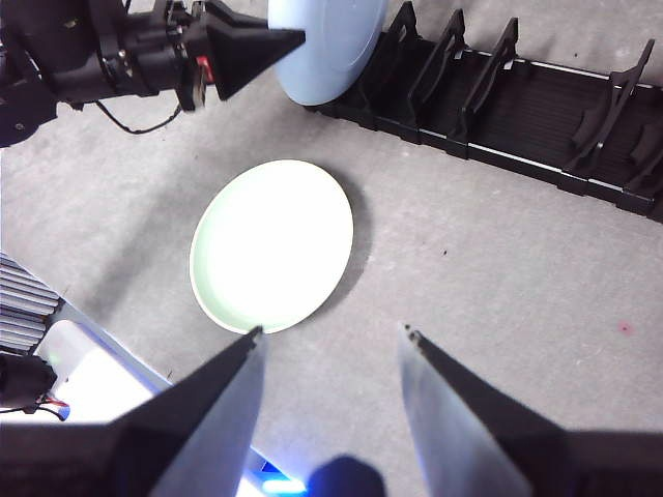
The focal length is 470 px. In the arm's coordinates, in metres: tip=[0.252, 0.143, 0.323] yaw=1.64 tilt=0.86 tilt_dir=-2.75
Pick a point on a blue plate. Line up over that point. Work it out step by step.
Blue plate: at (332, 42)
Spot straight below the gripper: (463, 420)
Gap right in the image ≈ -0.063 m
Gap up in the image ≈ 0.299 m
Image right, in the arm's axes = (cos(yaw), sin(yaw)) = (cos(1.64), sin(1.64)) = (-0.069, 0.998)
Image up, in the arm's axes = (-sin(yaw), cos(yaw)) = (-0.998, -0.069)
Move = gap right * image right + gap up * image up = -0.063 * (-0.069, 0.998) + 0.299 * (-0.998, -0.069) = (-0.294, -0.084) m
New position = tip + move = (0.252, 0.143) + (-0.294, -0.084) = (-0.042, 0.059) m
Length of the move = sqrt((-0.294)^2 + (-0.084)^2) = 0.306 m
Already lined up (within 0.02 m)? 0.306 >= 0.02, so no
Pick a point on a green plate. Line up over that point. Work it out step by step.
Green plate: at (274, 242)
Spot straight below the gripper: (463, 420)
Gap right in the image ≈ -0.190 m
Gap up in the image ≈ 0.194 m
Image right, in the arm's axes = (cos(yaw), sin(yaw)) = (cos(1.64), sin(1.64)) = (-0.069, 0.998)
Image up, in the arm's axes = (-sin(yaw), cos(yaw)) = (-0.998, -0.069)
Move = gap right * image right + gap up * image up = -0.190 * (-0.069, 0.998) + 0.194 * (-0.998, -0.069) = (-0.181, -0.203) m
New position = tip + move = (0.252, 0.143) + (-0.181, -0.203) = (0.071, -0.060) m
Length of the move = sqrt((-0.181)^2 + (-0.203)^2) = 0.272 m
Already lined up (within 0.02 m)? 0.272 >= 0.02, so no
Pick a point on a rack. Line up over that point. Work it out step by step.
Rack: at (538, 104)
Spot straight below the gripper: (463, 420)
Gap right in the image ≈ 0.104 m
Gap up in the image ≈ 0.287 m
Image right, in the arm's axes = (cos(yaw), sin(yaw)) = (cos(1.64), sin(1.64)) = (-0.069, 0.998)
Image up, in the arm's axes = (-sin(yaw), cos(yaw)) = (-0.998, -0.069)
Move = gap right * image right + gap up * image up = 0.104 * (-0.069, 0.998) + 0.287 * (-0.998, -0.069) = (-0.294, 0.084) m
New position = tip + move = (0.252, 0.143) + (-0.294, 0.084) = (-0.042, 0.227) m
Length of the move = sqrt((-0.294)^2 + 0.084^2) = 0.306 m
Already lined up (within 0.02 m)? 0.306 >= 0.02, so no
